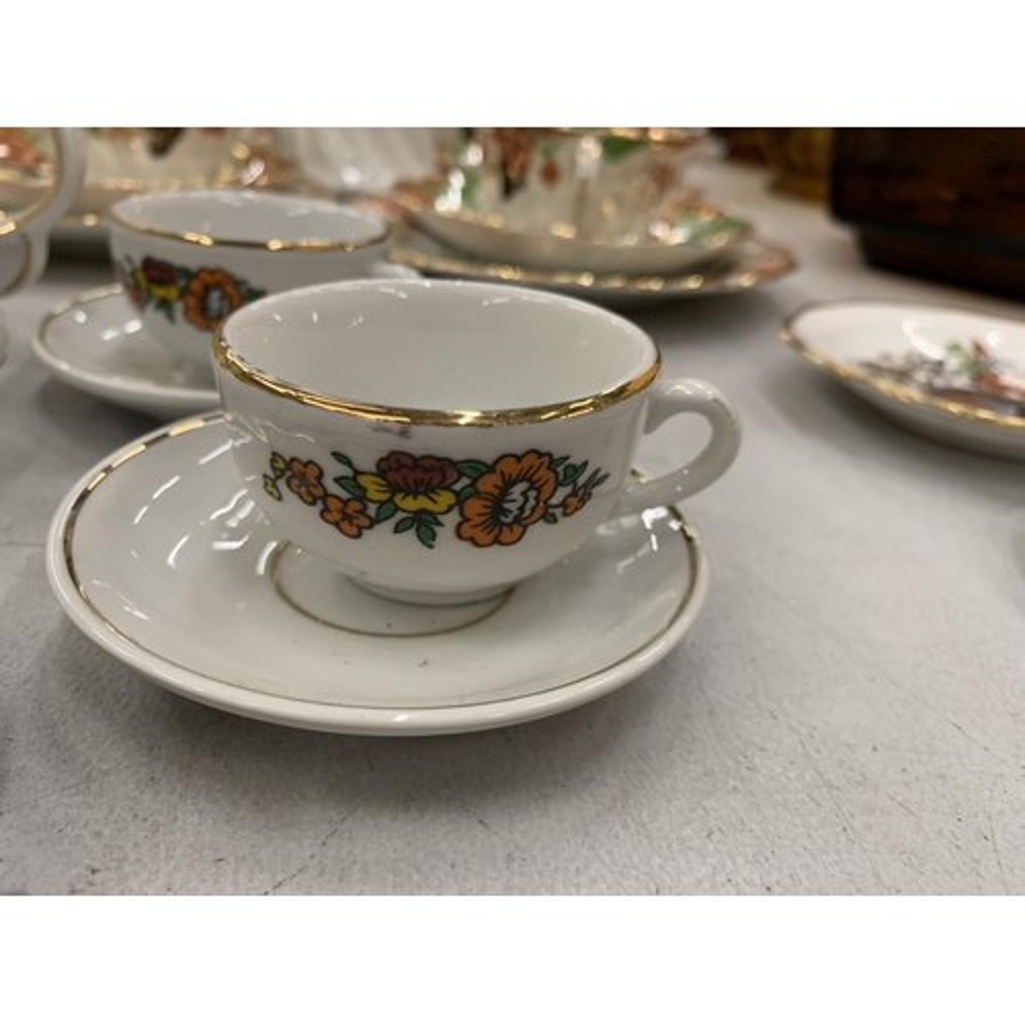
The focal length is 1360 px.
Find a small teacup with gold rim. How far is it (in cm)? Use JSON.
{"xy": [447, 429], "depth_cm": 26.8}
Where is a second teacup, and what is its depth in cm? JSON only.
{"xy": [230, 255], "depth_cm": 38.7}
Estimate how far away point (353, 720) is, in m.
0.255
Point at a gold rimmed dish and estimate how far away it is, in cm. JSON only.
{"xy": [288, 636], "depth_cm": 29.3}
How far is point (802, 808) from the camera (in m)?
0.278
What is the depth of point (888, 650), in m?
0.324
